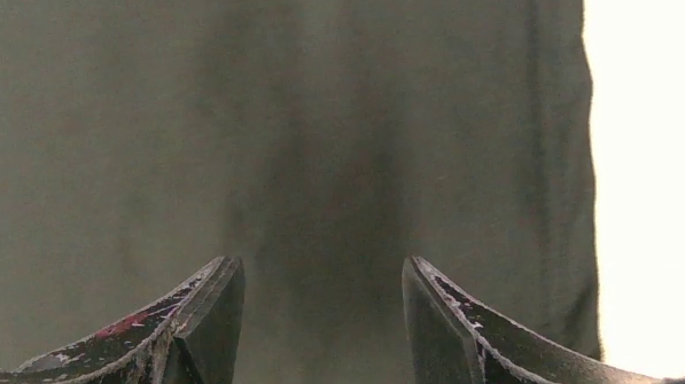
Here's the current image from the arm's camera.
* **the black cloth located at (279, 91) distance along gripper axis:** 4.7 centimeters
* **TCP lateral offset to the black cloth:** 1.3 centimeters left
